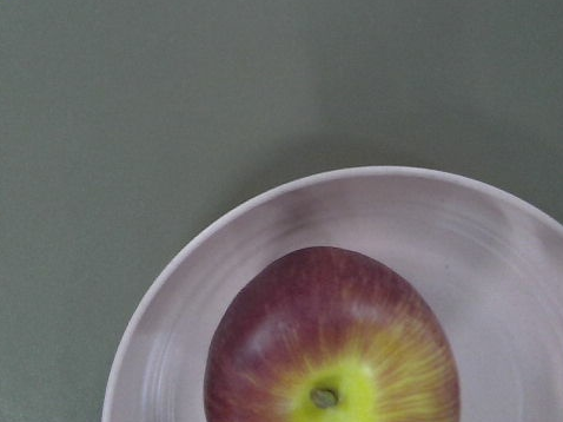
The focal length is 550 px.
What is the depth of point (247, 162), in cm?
21.6
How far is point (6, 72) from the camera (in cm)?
21.5
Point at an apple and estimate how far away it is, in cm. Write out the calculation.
Position in the image: (328, 341)
Endpoints: (213, 336), (444, 336)
Size in the image = 444 - 213 = 231 px
True size ~ 6.7 cm
Distance from the camera = focal length * true size / size in the image = 550 * 6.7 / 231 = 16.0 cm
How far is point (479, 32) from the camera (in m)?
0.21
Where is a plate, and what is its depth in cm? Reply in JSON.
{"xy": [548, 338], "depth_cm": 20.8}
